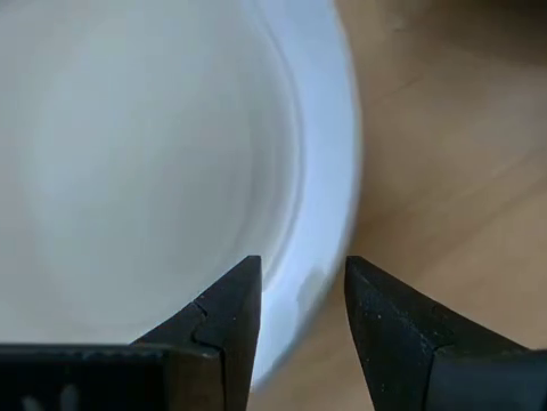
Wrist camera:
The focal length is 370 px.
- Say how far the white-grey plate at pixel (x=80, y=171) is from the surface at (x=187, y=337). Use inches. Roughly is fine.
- 4 in or so.
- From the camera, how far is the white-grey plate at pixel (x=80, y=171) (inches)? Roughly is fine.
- Close to 5 in.
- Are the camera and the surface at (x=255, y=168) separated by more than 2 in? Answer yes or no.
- yes
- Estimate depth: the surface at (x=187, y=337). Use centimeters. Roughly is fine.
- Approximately 6 cm.
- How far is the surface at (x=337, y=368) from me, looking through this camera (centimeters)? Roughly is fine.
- Roughly 13 cm from the viewpoint.
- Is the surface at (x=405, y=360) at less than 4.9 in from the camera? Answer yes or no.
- yes
